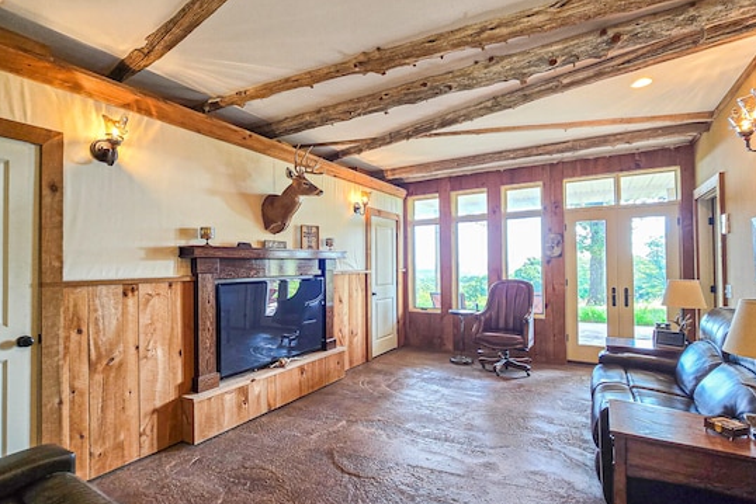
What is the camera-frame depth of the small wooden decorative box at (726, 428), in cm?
174.3
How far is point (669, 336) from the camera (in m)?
3.613
